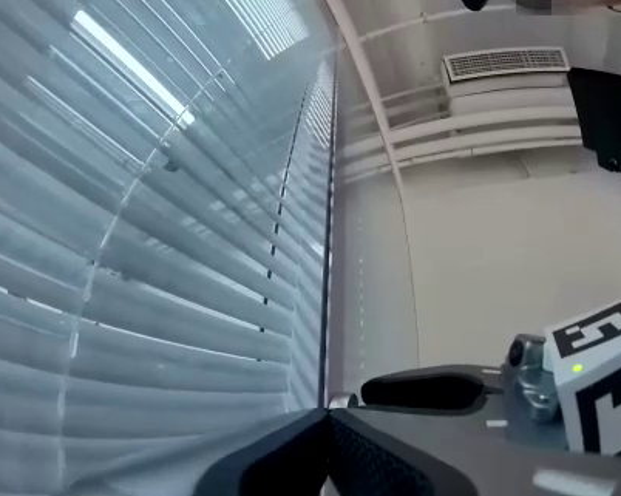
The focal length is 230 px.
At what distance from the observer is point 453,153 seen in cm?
165.6

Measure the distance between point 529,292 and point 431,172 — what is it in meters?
1.364

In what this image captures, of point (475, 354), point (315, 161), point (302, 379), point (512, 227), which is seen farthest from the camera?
point (512, 227)

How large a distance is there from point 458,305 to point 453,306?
3.4 centimetres

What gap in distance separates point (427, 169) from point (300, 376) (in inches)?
94.96

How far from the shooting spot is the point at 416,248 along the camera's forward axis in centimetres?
170.0

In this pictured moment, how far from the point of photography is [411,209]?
1908 millimetres

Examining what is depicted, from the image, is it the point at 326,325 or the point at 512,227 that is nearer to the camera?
the point at 326,325

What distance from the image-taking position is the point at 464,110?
58.39 inches

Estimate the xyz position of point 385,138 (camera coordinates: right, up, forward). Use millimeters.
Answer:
(458, 699, 1389)

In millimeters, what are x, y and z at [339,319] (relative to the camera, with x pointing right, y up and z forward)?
(26, -63, 200)

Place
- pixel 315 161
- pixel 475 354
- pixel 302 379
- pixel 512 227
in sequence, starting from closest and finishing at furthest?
pixel 302 379 → pixel 315 161 → pixel 475 354 → pixel 512 227

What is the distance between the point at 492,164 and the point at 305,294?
2508 mm

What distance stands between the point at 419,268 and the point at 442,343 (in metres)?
0.569

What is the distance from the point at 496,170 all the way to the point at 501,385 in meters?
2.435

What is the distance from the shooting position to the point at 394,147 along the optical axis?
176.1cm

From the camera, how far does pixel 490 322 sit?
1.220 meters

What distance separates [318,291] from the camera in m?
0.200

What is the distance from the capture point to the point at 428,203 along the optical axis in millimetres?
1875

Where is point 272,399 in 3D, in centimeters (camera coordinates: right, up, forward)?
(-2.8, -10.5, 14.0)

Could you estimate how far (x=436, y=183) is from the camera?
6.456 ft

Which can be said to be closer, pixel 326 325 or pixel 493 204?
pixel 326 325
